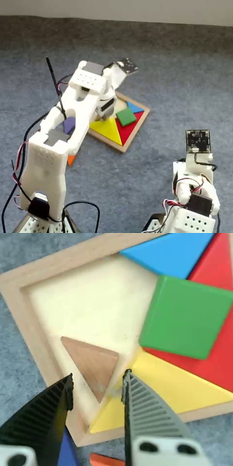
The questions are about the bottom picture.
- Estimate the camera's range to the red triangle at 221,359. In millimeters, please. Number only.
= 123
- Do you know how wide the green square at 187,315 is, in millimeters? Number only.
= 36
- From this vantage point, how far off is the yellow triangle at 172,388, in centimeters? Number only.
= 13.2
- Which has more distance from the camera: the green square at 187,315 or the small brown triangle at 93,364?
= small brown triangle
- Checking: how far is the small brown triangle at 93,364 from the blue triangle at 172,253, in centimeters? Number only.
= 7.1
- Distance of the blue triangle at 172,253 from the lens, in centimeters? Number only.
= 10.4
